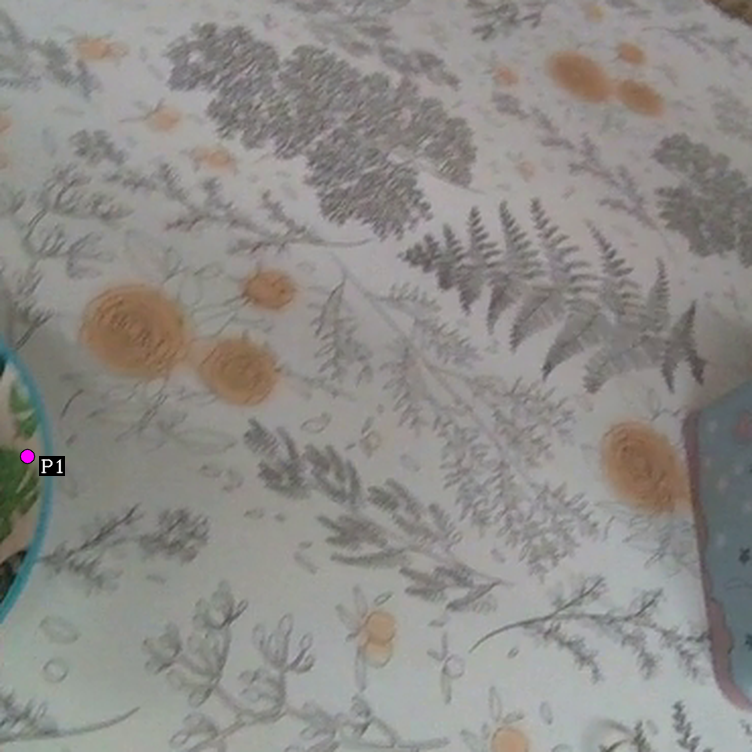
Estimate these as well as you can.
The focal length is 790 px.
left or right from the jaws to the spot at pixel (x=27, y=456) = Left.
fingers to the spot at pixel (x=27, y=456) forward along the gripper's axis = 104 mm.
